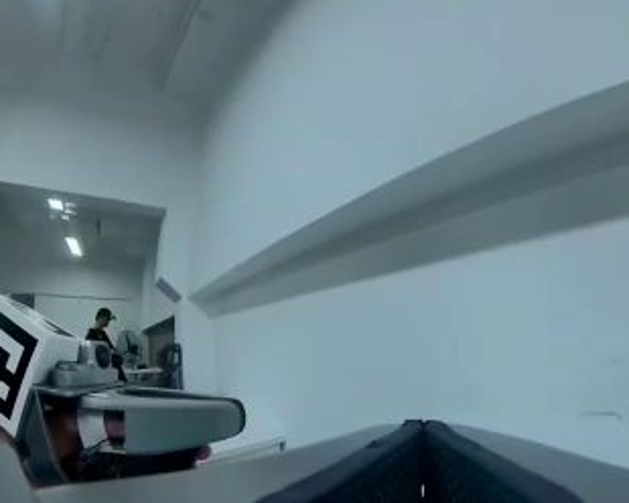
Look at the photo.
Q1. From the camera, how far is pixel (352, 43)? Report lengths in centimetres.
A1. About 85.8 centimetres from the camera.

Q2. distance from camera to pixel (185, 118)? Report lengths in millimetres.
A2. I'd say 2640 millimetres.

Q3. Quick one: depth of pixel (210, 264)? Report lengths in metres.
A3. Depth: 1.769 metres.

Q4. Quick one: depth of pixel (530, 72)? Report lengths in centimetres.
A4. 36.7 centimetres.

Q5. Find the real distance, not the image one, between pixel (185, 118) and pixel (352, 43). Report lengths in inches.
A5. Around 87.3 inches.

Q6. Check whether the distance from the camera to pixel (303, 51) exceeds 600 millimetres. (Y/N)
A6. Y

